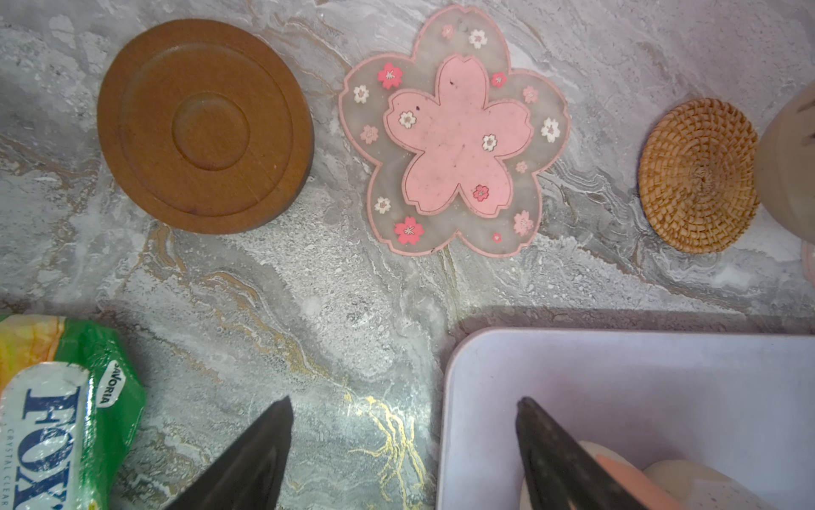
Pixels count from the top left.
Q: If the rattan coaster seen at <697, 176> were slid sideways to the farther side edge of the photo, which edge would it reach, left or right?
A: left
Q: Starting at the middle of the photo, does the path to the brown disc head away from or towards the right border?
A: away from
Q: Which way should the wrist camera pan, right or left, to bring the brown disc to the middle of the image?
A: left
